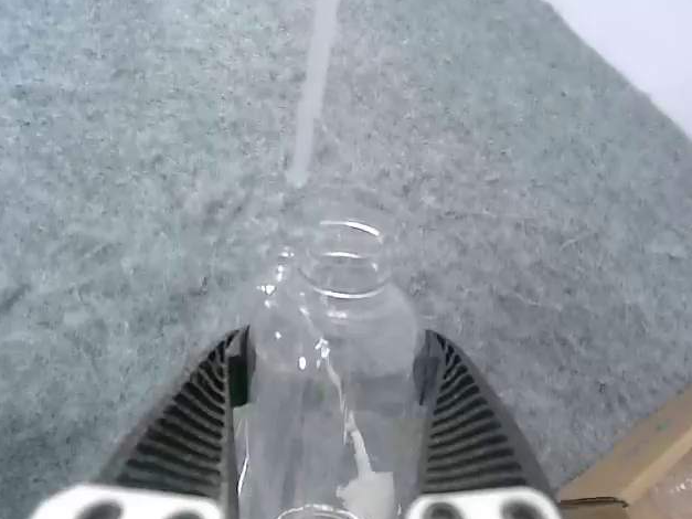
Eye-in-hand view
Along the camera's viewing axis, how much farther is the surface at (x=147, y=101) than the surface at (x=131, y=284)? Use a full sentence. Subtracting the depth of the surface at (x=131, y=284) from that of the surface at (x=147, y=101) gives 4.6 cm.
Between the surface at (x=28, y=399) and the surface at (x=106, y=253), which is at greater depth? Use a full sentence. For the surface at (x=28, y=399) versus the surface at (x=106, y=253), the deeper object is the surface at (x=106, y=253).
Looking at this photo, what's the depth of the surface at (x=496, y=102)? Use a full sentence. In camera coordinates, the surface at (x=496, y=102) has a depth of 34.4 cm.
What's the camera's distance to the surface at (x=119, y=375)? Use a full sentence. The camera is separated from the surface at (x=119, y=375) by 21.5 cm.
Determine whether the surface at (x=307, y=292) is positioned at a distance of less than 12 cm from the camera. nope
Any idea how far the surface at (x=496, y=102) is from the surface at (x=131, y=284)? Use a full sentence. The 3D distance between the surface at (x=496, y=102) and the surface at (x=131, y=284) comes to 26.1 cm.
